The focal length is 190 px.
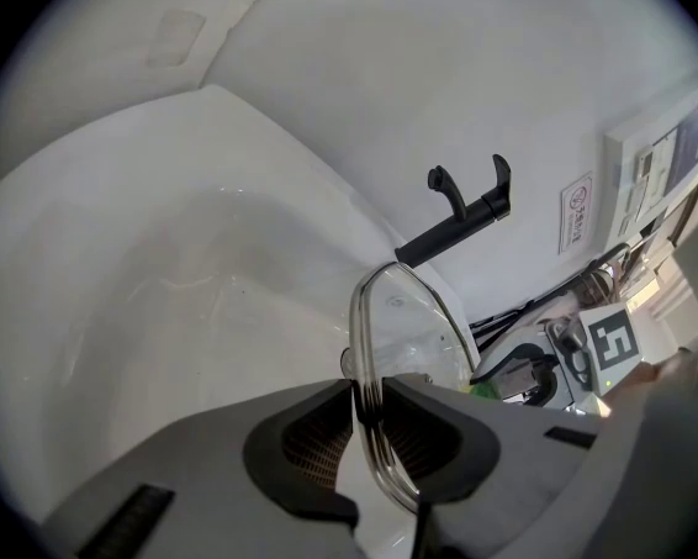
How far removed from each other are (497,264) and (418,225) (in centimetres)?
28.8

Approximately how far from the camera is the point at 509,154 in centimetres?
22.4

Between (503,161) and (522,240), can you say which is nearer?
(503,161)

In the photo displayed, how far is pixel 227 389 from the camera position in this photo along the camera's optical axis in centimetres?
15.1

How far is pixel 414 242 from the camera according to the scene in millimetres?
276

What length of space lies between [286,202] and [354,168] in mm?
153

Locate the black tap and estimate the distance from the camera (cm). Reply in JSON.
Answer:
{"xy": [464, 209], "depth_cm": 21.4}

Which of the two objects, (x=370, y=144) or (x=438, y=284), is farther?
(x=438, y=284)

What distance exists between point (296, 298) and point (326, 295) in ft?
0.13

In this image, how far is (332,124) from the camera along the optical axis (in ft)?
0.71

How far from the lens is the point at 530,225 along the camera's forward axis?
1.069ft

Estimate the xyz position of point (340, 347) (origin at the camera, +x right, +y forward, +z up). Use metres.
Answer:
(-0.013, 0.268, -0.101)

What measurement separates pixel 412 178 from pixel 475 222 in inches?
4.93

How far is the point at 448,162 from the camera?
0.25 metres

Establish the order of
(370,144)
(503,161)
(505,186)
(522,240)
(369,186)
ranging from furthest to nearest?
(522,240) > (369,186) > (370,144) > (505,186) > (503,161)

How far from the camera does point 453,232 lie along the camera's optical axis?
23.7 centimetres

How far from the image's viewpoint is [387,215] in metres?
0.32

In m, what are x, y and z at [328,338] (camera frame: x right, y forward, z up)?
(-0.030, 0.259, -0.085)

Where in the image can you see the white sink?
(156,253)
